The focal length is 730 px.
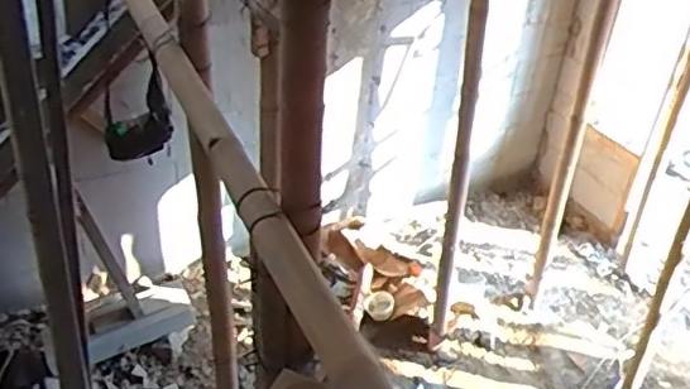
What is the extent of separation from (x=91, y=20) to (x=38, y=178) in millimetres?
455

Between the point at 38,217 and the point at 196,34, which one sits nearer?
the point at 196,34

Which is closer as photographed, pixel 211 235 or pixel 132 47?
pixel 211 235

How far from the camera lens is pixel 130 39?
1955 millimetres

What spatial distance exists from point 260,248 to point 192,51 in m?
0.535

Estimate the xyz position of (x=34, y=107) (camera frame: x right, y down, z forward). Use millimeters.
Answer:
(-801, -223, 1880)

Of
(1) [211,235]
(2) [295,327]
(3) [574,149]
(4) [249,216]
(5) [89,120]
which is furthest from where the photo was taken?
(3) [574,149]

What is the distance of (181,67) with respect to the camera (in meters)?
1.411

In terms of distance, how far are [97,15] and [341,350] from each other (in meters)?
1.380

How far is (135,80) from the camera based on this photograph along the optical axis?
274.0 cm

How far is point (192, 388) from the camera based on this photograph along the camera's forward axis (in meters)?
2.772

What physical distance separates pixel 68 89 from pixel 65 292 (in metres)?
0.563

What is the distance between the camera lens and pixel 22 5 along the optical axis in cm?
173.1

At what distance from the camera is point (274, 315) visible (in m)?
1.152

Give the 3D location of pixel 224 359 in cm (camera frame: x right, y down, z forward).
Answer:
(-33.9, 46.3, 204.3)

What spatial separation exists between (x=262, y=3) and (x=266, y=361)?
1.045 metres

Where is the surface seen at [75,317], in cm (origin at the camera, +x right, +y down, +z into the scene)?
(-76.7, 35.0, 207.1)

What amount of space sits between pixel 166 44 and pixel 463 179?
1.703 metres

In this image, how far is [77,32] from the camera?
6.289 ft

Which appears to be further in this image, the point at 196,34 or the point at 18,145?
the point at 18,145

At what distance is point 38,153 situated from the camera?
1951mm

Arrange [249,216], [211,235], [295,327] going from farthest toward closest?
1. [211,235]
2. [295,327]
3. [249,216]

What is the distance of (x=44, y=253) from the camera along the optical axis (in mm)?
2054
